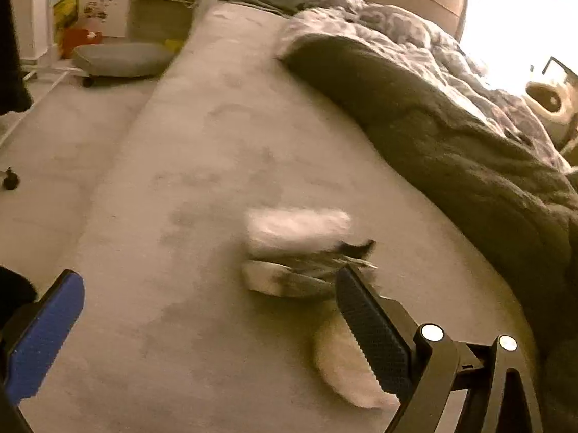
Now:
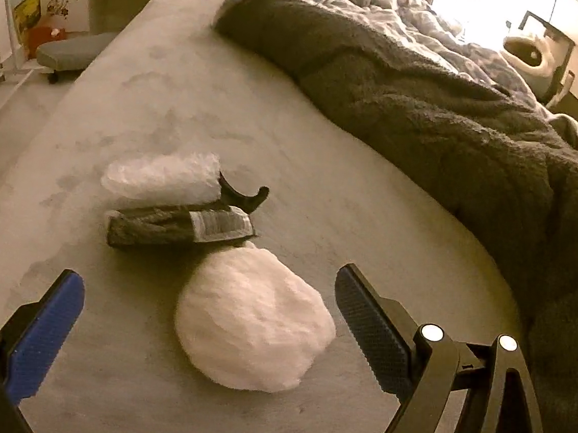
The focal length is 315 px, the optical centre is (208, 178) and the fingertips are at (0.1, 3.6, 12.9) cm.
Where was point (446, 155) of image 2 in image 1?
[493, 214]
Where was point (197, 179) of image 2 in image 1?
[333, 234]
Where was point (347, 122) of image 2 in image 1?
[411, 174]
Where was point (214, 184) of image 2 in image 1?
[342, 238]
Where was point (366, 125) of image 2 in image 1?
[429, 180]
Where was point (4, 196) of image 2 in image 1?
[105, 224]
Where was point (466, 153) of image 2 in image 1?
[509, 214]
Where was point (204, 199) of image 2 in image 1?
[328, 249]
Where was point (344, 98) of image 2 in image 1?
[410, 152]
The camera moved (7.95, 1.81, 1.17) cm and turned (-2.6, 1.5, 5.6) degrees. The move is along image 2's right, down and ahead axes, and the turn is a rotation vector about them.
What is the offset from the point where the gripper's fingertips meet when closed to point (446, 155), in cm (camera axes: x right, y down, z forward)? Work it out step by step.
Match in image 1: (493, 214)
Lens distortion: too large to triangulate
Depth by eye ~ 21.9 cm
Right of the camera ~ 21.1 cm
Down from the camera ~ -2.0 cm
From the fingertips = (right, down, depth) - fingertips = (21.1, -2.0, 21.9) - (0.1, 3.6, 12.9) = (21.0, -5.6, 9.0) cm
Between the fingers? no
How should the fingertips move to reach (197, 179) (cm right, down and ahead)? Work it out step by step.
Match in image 1: (333, 234)
Lens distortion: small
With the camera's turn undone = (333, 234) rotated by (2.6, -1.5, -5.6) degrees = (327, 207)
Disparity in x = 327 - 197 = 130 px
Pixels from centre = 327 - 208 = 119 px
Depth = (focal length * move right - pixels from centre * move ahead) / disparity = (315 * 7.95 - 119 * 1.17) / 130 = (2504.25 - 139.23) / 130 = 2365.02 / 130 = 18.2 cm
Right of the camera = (x - centre x) * depth / focal length = (197 - 208) * 18.2 / 315 = -0.6 cm
Down from the camera = (y - centre y) * depth / focal length = (179 - 178) * 18.2 / 315 = 0.1 cm
From the fingertips = (right, down, depth) - fingertips = (-0.6, 0.1, 18.2) - (0.1, 3.6, 12.9) = (-0.7, -3.5, 5.3) cm
Between the fingers? no
